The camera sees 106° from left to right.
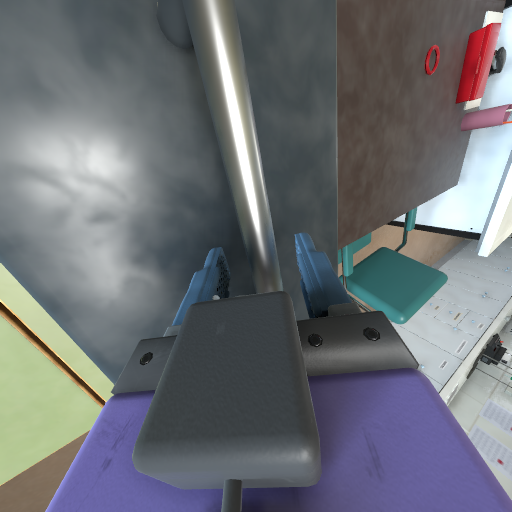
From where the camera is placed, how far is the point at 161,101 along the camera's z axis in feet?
0.43

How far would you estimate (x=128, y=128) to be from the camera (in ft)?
0.42

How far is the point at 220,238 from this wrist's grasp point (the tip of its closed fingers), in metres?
0.05

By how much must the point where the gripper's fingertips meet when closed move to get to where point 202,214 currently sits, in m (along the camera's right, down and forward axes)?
(-0.050, -0.035, 0.010)

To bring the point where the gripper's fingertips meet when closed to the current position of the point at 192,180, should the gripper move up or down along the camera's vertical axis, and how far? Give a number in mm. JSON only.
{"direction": "up", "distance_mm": 60}

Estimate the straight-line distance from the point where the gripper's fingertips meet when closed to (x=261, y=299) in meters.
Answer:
0.10

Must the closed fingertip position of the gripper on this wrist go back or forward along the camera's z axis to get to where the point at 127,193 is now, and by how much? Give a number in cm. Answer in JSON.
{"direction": "back", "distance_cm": 2.1}

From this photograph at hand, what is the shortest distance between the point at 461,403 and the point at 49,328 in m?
3.50

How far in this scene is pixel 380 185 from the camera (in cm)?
71.5

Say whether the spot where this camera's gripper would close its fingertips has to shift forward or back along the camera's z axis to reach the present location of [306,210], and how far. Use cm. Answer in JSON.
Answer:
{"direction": "forward", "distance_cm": 6.9}

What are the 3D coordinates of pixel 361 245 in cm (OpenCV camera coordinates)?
(64.0, -6.4, 117.2)

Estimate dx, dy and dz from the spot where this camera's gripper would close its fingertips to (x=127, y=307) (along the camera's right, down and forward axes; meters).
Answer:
(-0.111, 0.044, 0.003)

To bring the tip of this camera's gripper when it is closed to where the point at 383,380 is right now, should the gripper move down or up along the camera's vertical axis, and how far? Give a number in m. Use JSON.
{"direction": "down", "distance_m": 0.033}

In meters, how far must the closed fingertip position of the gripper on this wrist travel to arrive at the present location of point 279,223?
0.07

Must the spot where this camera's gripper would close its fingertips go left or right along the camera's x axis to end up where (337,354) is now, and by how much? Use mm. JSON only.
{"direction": "right", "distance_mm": 21}

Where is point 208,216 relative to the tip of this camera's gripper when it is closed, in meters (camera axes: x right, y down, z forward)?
(-0.046, -0.034, 0.013)

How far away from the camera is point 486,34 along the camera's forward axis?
2.202 ft

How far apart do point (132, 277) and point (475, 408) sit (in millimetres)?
3493

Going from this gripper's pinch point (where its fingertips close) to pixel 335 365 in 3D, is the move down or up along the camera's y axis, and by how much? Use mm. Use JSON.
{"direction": "down", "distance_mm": 33}

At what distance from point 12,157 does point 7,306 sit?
30.7cm
